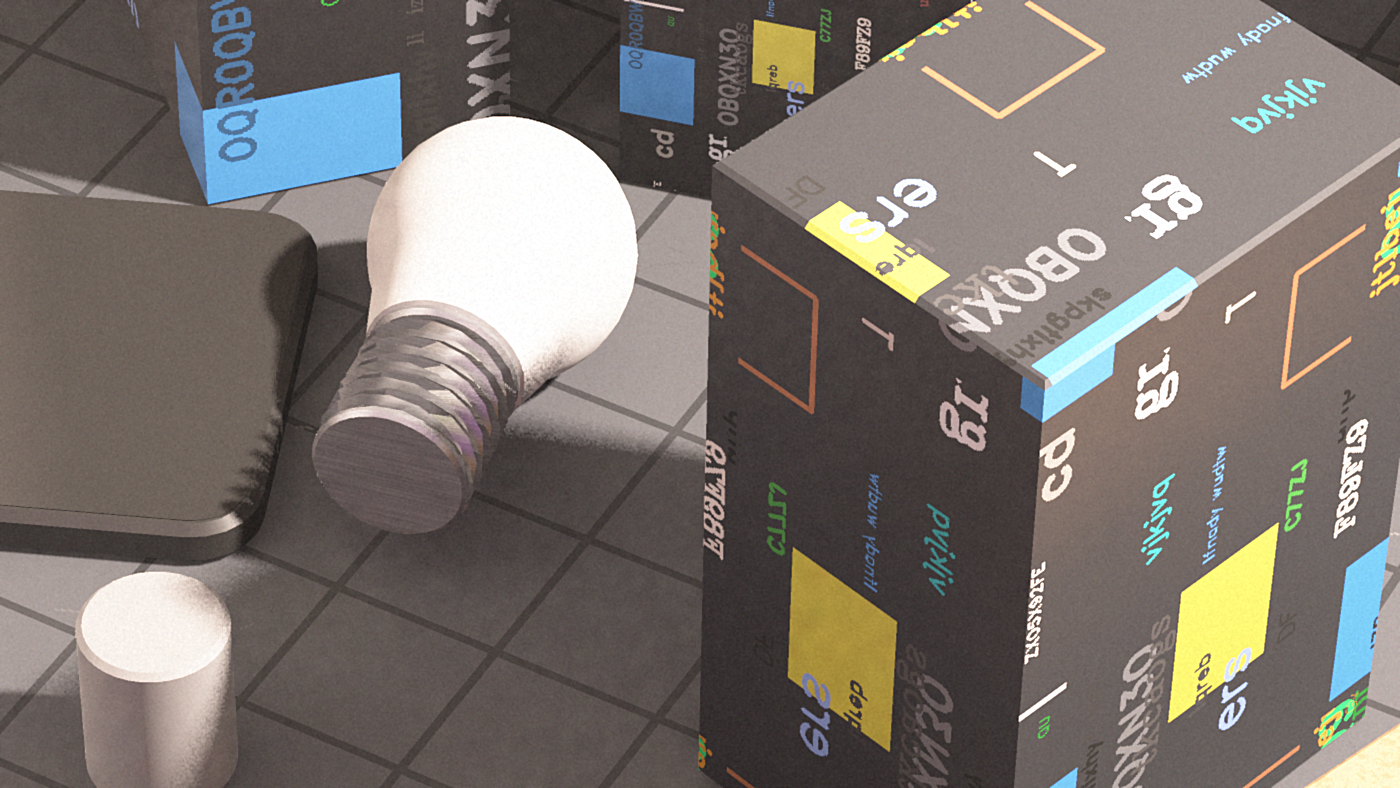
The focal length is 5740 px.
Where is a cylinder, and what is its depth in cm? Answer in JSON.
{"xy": [157, 684], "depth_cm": 82.4}
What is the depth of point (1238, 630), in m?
0.815
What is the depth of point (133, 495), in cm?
88.1
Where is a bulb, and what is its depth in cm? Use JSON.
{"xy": [471, 312], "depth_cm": 87.5}
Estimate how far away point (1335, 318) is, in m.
0.787
